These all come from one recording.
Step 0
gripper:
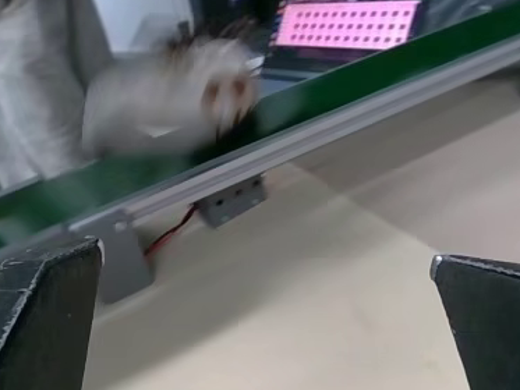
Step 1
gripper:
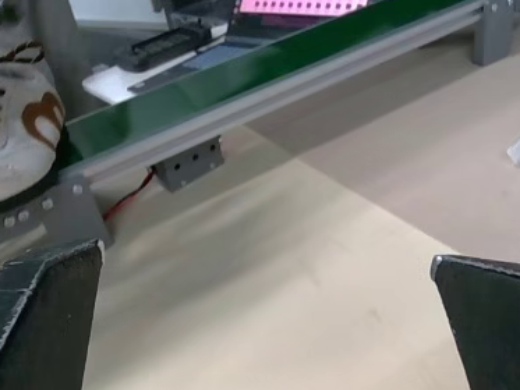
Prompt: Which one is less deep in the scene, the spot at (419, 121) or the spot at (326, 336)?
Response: Pretty sure it's the spot at (326, 336).

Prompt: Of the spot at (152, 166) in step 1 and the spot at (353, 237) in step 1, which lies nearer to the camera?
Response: The spot at (353, 237) in step 1, it seems.

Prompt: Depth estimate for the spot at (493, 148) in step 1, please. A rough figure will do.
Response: It's 44 cm away.

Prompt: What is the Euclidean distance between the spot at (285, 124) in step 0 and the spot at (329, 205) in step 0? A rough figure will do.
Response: It comes to 7 cm.

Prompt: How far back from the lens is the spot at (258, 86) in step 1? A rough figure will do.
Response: Looks like 47 cm.

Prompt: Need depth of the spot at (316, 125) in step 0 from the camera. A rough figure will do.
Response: 45 cm.

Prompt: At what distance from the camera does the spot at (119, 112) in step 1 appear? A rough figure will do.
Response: 47 cm.

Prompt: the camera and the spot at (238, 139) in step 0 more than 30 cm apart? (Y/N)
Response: Y

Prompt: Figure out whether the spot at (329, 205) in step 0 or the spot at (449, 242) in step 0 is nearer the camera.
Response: That would be the spot at (449, 242) in step 0.

